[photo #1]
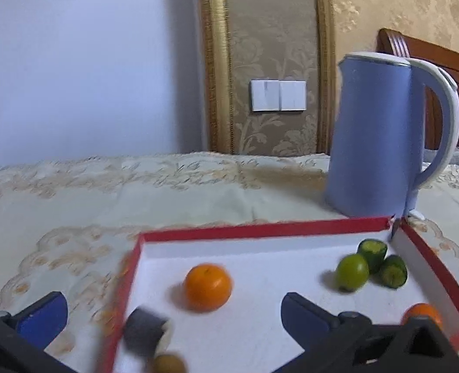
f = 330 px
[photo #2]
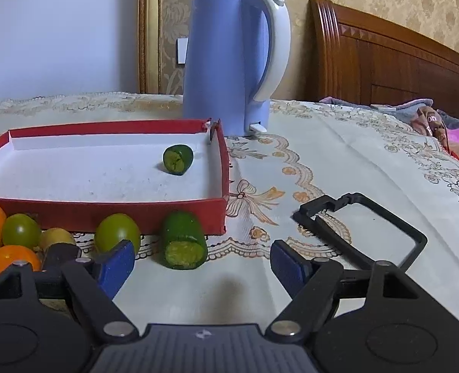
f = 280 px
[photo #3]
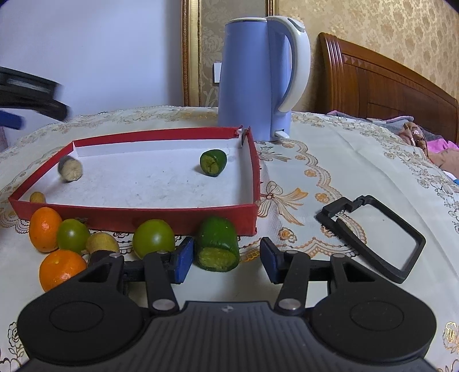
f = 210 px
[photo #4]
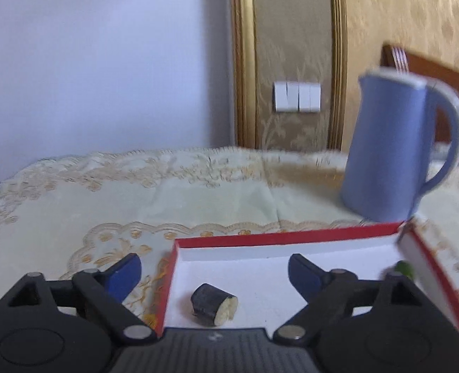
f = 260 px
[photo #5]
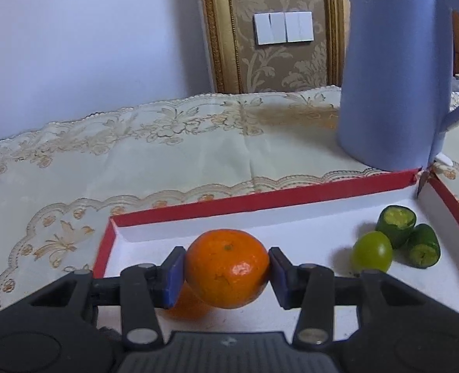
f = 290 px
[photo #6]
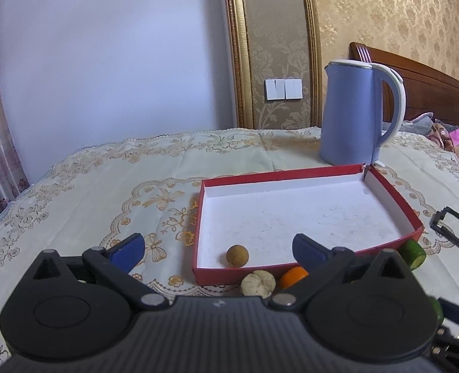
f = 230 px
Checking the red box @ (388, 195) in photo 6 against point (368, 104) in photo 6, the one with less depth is the red box @ (388, 195) in photo 6.
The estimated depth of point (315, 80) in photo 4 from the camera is 0.821 meters.
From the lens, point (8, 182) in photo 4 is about 0.519 meters away.
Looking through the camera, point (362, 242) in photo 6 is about 0.266 meters away.
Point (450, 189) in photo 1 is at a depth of 0.557 meters.
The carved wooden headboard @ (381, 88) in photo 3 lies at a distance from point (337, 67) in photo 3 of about 0.333 meters.
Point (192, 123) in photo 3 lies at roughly 0.467 meters from the camera.
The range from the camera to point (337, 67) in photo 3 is 0.788 meters.
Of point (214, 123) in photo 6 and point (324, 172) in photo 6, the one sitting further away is point (214, 123) in photo 6.
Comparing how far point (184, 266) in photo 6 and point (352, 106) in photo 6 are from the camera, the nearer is point (184, 266) in photo 6.
